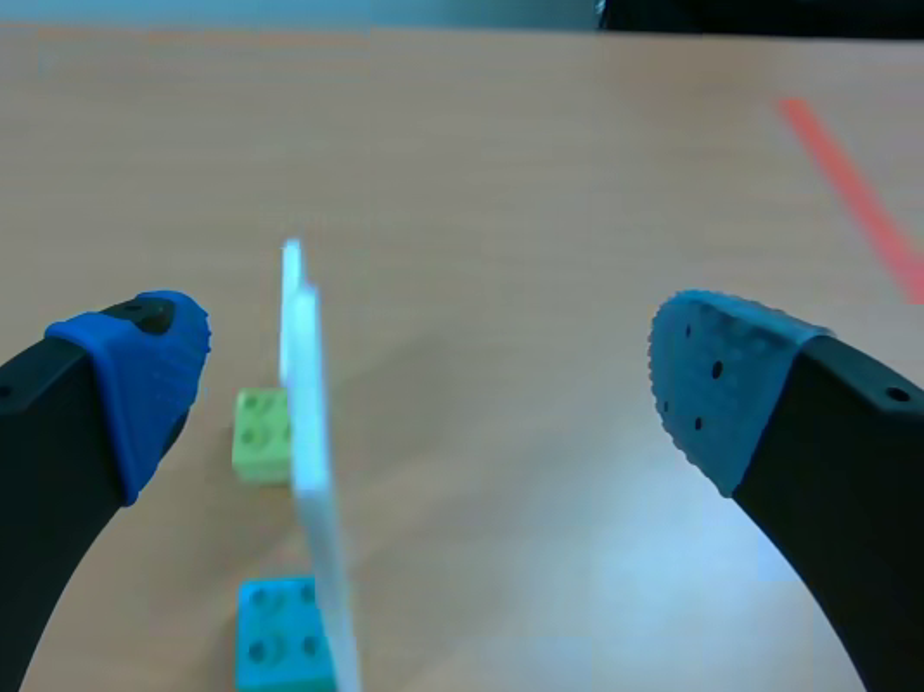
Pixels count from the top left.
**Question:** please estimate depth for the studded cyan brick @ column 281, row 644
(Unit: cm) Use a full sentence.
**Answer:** The camera sees the studded cyan brick @ column 281, row 644 at a depth of 21.6 centimeters.

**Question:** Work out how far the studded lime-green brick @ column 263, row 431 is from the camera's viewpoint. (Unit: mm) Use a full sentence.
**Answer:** Relative to the camera, the studded lime-green brick @ column 263, row 431 sits at a depth of 275 millimeters.

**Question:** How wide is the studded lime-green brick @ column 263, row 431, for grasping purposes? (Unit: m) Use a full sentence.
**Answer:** The span of the studded lime-green brick @ column 263, row 431 from edge to edge is 0.022 meters.

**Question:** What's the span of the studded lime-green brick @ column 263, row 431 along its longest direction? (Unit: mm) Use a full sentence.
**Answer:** The longest measurement of the studded lime-green brick @ column 263, row 431 is around 39 millimeters.

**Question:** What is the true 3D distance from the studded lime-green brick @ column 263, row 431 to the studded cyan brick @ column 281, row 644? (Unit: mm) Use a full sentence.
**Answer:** The Euclidean distance from the studded lime-green brick @ column 263, row 431 to the studded cyan brick @ column 281, row 644 measures 83 millimeters.

